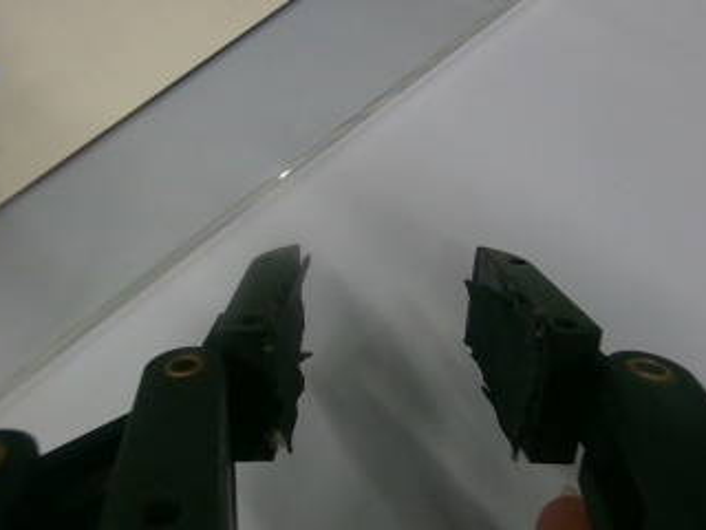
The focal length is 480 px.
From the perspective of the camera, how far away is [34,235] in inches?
5.55

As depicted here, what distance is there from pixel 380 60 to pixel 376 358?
0.109 metres

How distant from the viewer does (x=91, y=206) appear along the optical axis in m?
0.145

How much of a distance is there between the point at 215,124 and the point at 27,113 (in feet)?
0.222

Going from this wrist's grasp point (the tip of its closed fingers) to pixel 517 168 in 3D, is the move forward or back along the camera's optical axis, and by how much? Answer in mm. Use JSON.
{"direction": "forward", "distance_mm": 34}

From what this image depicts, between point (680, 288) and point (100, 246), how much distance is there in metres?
0.161

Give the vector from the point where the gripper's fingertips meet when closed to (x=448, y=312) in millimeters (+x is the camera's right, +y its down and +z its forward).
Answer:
(19, 6, 13)

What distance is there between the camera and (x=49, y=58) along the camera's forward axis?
0.176 meters

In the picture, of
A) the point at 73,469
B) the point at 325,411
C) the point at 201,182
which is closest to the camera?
the point at 73,469

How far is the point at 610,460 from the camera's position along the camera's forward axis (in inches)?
2.37

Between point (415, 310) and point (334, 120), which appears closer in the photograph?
point (415, 310)

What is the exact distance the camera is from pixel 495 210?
0.459ft

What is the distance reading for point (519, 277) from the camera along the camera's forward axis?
8.3 cm

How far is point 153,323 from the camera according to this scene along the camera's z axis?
0.416ft

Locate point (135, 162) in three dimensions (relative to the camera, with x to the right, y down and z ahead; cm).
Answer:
(-7.0, -3.3, 15.3)

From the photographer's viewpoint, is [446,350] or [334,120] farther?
[334,120]

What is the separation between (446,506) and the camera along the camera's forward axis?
0.105m

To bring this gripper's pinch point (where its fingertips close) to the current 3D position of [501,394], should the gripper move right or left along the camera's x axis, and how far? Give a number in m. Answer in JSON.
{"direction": "right", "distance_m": 0.019}

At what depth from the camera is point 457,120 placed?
0.157m

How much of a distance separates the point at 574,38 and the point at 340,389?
150 millimetres

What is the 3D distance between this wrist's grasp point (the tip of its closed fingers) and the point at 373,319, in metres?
0.015

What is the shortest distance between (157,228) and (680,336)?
5.67 inches

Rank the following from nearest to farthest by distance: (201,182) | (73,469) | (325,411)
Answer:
(73,469) → (325,411) → (201,182)

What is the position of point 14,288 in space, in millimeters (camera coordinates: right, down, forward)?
(-97, 7, 133)

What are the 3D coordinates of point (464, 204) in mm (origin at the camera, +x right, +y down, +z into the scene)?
(32, -18, 141)

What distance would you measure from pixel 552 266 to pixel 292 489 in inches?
3.44

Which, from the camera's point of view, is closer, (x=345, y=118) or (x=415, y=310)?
(x=415, y=310)
